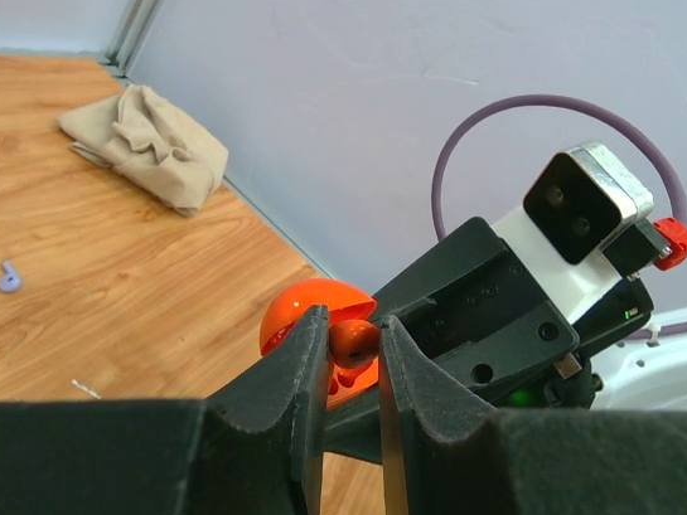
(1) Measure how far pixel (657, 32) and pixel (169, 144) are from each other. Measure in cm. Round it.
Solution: Approximately 61cm.
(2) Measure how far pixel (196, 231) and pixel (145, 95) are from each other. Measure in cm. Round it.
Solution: Approximately 21cm.
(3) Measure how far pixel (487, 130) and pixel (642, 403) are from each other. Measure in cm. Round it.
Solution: Approximately 43cm.
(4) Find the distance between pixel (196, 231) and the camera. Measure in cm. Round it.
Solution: About 62cm from the camera.
